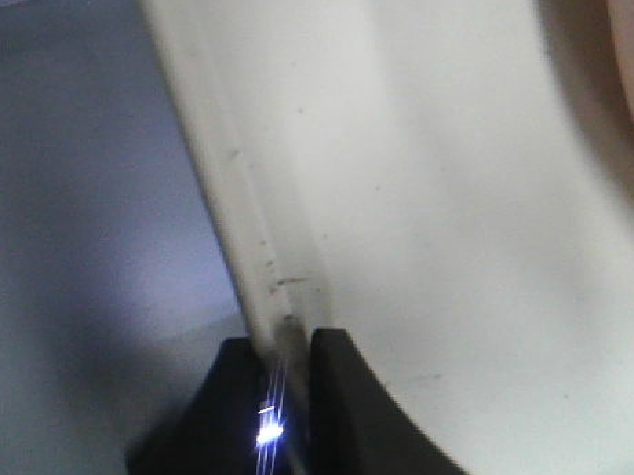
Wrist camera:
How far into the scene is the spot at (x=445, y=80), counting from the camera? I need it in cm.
13.5cm
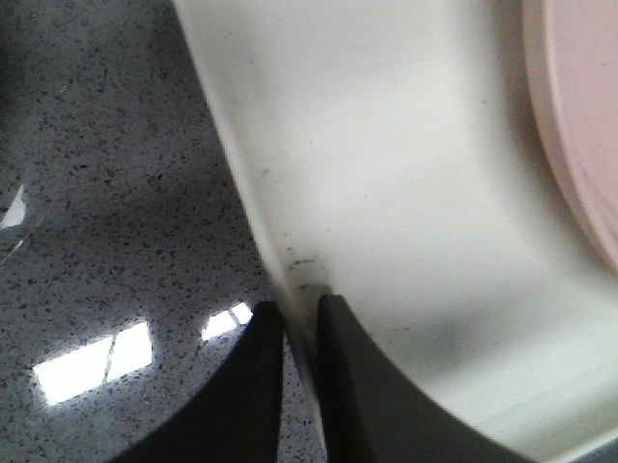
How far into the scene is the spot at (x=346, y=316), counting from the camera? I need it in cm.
10.4cm
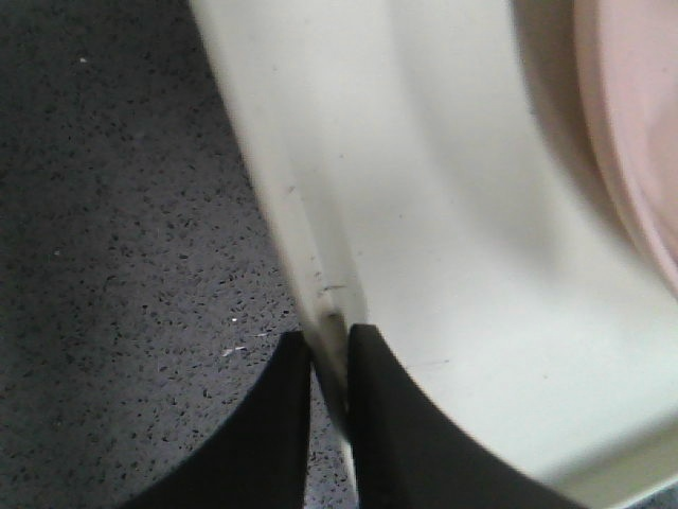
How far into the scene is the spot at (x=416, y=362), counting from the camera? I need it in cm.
13.9cm
